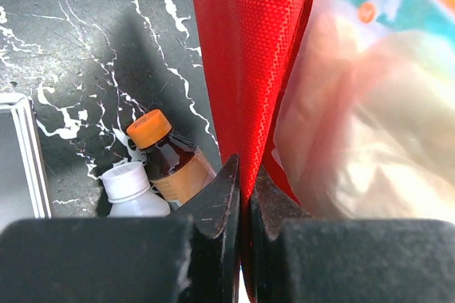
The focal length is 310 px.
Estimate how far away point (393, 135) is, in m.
0.083
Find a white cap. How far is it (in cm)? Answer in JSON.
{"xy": [132, 190], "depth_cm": 21.3}
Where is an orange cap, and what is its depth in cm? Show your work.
Position in the image: (149, 129)
Edge pixels: (133, 140), (164, 117)
Size in pixels = sqrt((164 - 133)^2 + (140 - 117)^2) = 39 px
True size ≈ 2.7 cm
Depth = focal length * true size / size in pixels = 310 * 2.7 / 39 = 21.5 cm
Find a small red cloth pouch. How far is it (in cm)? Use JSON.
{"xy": [251, 36], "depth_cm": 9.0}
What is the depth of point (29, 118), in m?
0.109
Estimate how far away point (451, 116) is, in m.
0.073
